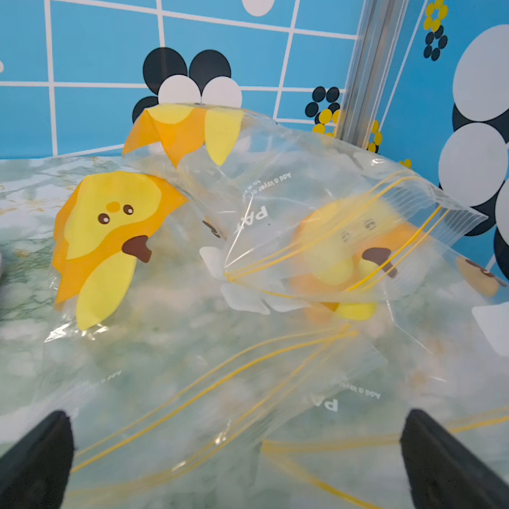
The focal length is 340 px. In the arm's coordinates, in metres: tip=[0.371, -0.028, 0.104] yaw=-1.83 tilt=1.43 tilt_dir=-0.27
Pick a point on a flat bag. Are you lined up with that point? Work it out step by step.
Flat bag: pixel (248, 385)
Where the gripper would land if it went straight down: below the image
Offset right in the image ~ 0.017 m
Offset up in the image ~ 0.072 m
Image right, in the arm's axes = (cos(yaw), sin(yaw)) = (cos(-1.83), sin(-1.83)) = (-0.256, -0.967)
Image up, in the arm's axes = (-sin(yaw), cos(yaw)) = (0.967, -0.256)
Move = offset right * image right + offset up * image up = 0.017 * (-0.256, -0.967) + 0.072 * (0.967, -0.256) = (0.065, -0.035) m
Target = tip + move = (0.371, -0.028) + (0.065, -0.035) = (0.436, -0.063) m
Distance to move = sqrt(0.065**2 + (-0.035)**2) = 0.074 m
Lined up (within 0.02 m)? 0.074 >= 0.02, so no
